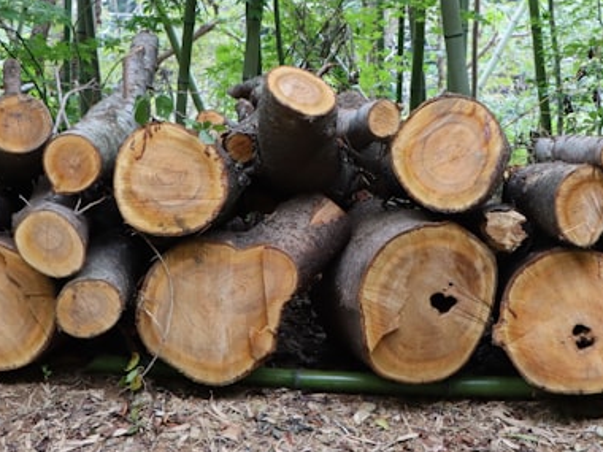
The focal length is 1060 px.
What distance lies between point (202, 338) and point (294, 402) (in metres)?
0.27

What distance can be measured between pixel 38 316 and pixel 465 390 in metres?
1.04

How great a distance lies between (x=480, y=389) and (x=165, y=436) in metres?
0.75

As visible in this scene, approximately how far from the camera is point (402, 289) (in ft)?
8.30

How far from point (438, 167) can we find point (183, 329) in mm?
720

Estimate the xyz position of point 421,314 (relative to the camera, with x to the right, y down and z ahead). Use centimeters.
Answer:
(29, 21, 254)

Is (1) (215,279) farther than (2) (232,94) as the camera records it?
No

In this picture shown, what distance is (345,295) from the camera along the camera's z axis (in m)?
2.58

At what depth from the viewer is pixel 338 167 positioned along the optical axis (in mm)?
2795

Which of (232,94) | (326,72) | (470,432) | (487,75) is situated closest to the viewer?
(470,432)

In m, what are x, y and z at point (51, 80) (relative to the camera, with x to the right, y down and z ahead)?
(-0.95, -0.57, 4.18)

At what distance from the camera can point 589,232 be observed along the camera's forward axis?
8.22 feet

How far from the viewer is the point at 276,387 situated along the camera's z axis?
2652 millimetres

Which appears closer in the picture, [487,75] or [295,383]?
[295,383]

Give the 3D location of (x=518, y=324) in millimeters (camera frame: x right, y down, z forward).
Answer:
(520, 235, 2534)

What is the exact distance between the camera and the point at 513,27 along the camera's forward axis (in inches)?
346

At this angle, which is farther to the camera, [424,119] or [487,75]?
[487,75]

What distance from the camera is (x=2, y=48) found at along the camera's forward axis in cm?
391

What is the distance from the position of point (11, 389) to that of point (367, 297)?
877 mm

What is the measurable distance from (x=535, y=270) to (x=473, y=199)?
0.76 feet

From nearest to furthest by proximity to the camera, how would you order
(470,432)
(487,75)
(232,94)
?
(470,432) → (232,94) → (487,75)

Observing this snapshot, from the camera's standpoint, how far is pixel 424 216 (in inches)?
102

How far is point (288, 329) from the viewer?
2.97m
